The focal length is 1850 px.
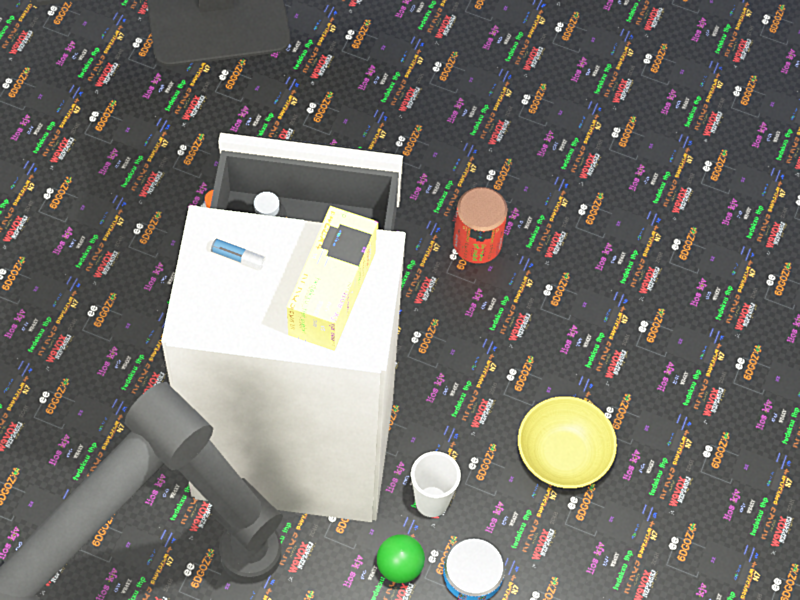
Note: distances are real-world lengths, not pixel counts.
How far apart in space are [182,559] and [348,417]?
1.425ft

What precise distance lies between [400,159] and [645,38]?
0.840 metres

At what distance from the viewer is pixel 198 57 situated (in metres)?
2.941

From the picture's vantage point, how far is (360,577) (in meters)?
2.572

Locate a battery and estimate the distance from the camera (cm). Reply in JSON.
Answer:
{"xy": [238, 254], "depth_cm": 219.9}

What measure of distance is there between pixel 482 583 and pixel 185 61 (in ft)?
3.213

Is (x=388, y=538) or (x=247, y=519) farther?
(x=388, y=538)

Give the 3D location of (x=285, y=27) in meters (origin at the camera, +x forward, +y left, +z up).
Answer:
(2.972, 0.184, 0.439)

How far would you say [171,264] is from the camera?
2783 millimetres

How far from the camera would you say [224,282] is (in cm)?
220.1

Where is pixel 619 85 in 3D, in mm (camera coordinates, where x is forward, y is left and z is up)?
(2955, -351, 343)

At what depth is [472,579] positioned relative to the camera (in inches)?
99.97

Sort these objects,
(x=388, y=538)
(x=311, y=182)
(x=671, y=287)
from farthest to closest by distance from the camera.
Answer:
(x=671, y=287) > (x=388, y=538) > (x=311, y=182)

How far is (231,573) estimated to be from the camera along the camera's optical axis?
2.547 meters

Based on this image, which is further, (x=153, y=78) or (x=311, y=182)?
(x=153, y=78)

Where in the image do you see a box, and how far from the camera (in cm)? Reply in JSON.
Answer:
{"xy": [332, 279], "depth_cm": 211.9}

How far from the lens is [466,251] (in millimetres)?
2774

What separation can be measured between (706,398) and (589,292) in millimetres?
238

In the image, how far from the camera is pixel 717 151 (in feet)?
9.531
